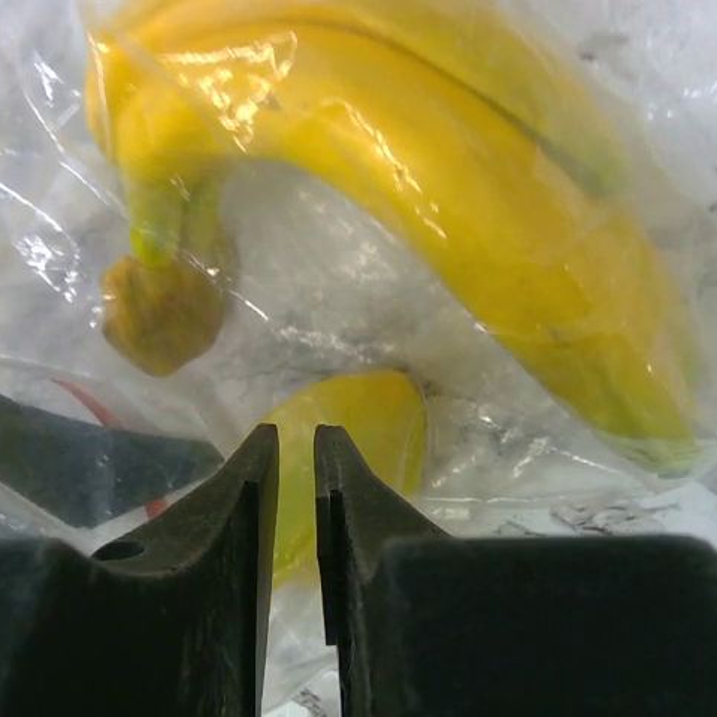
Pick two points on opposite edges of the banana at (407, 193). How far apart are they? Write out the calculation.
True span ≈ 15.0 cm
Edges: (155, 55), (692, 350)
Span in the image = √((692 − 155)² + (350 − 55)²) = 613 px
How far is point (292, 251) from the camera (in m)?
0.205
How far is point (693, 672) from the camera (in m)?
0.030
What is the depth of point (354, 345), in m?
0.206
